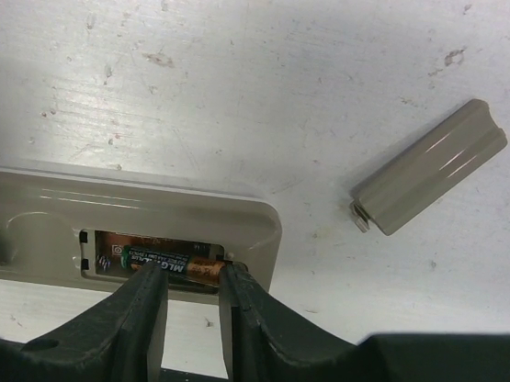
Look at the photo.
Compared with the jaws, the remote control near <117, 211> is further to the left in the image.
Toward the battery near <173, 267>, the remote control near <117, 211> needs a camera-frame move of 2.1 cm right, 2.2 cm down and 0.6 cm forward.
